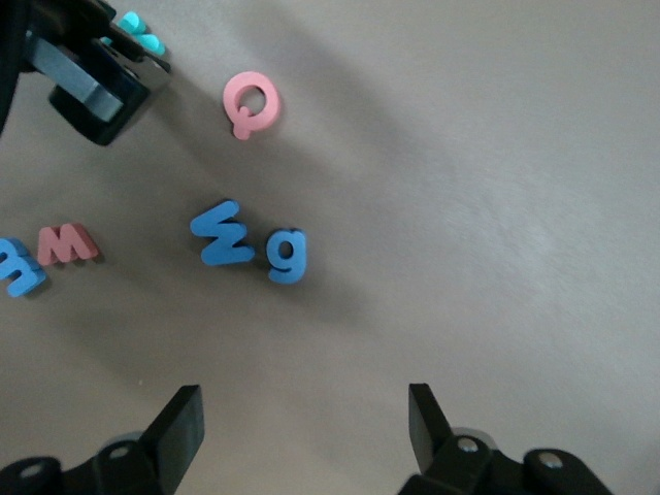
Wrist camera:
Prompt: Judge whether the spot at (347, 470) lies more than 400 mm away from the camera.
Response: No

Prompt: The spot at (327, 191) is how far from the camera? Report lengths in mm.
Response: About 245 mm from the camera.

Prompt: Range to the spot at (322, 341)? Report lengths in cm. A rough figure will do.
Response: 26 cm.

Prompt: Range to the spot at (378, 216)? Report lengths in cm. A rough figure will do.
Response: About 25 cm from the camera.

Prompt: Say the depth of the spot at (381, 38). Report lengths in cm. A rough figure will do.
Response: It's 23 cm away.

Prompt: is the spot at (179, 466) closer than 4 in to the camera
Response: No

